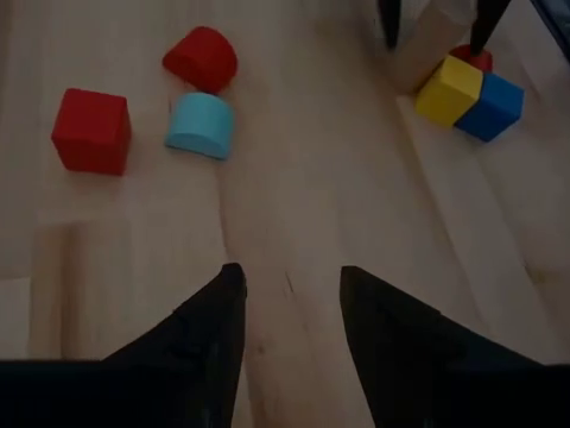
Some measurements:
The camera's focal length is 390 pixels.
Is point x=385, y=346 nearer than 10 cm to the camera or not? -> yes
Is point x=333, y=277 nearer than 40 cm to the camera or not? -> yes
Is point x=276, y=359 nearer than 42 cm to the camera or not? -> yes
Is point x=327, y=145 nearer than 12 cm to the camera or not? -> no
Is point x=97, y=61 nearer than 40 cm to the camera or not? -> yes
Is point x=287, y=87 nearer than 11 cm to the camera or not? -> no
